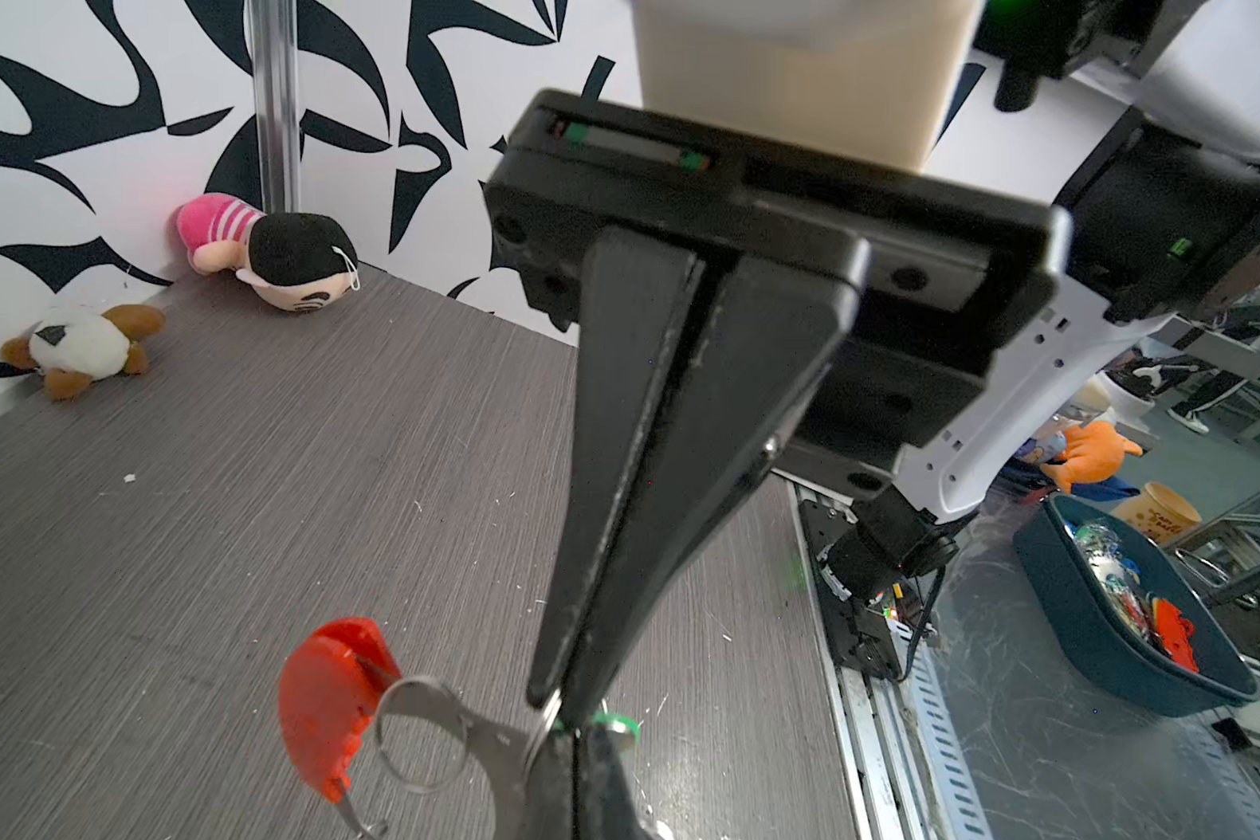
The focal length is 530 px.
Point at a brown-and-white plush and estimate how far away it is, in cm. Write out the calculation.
Position in the image: (79, 347)
Opposite edges: (72, 307), (98, 379)
Span in pixels = √((98 − 72)² + (379 − 307)²) = 77 px
Real span ≈ 6.5 cm
Distance from the camera = focal length × real span / span in pixels = 530 × 6.5 / 77 = 44.7 cm
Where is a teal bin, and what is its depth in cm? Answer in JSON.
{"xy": [1109, 655], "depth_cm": 58.9}
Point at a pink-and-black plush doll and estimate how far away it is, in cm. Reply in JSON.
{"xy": [292, 257], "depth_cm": 53.8}
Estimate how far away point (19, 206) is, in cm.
42.0
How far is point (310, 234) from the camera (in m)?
0.545
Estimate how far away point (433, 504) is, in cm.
48.3
